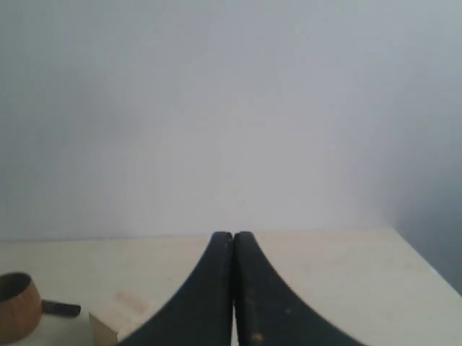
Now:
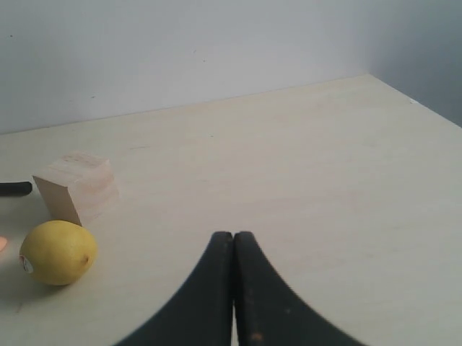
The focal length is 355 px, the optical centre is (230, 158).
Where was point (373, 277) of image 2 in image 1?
out of view
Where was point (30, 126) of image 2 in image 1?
[84, 234]
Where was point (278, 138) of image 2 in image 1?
[302, 291]
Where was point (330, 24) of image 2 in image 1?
[358, 184]
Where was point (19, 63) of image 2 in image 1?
[90, 185]
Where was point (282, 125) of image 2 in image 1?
[307, 276]
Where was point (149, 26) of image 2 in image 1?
[202, 169]
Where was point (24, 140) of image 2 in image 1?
[78, 250]
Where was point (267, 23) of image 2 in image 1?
[302, 177]
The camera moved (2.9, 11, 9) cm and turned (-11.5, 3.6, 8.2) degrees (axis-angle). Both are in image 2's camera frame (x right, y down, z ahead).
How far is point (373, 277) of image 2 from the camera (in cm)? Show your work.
Match in image 1: out of view, so can't triangulate
Estimated depth ≈ 30.9 cm
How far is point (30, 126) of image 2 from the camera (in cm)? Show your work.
Match in image 1: (84, 234)
Lens distortion: small
With the camera's turn undone = (84, 234) rotated by (11.5, -3.6, -8.2) degrees = (69, 184)
Disparity in y = 184 - 126 = 58 px
Pixels from centre = 184 - 158 = 26 px
Depth = (focal length × move down - pixels from centre × move ahead) / disparity = (355 × 11 - 26 × 9) / 58 = (3905 - 234) / 58 = 3671 / 58 = 63.3 cm
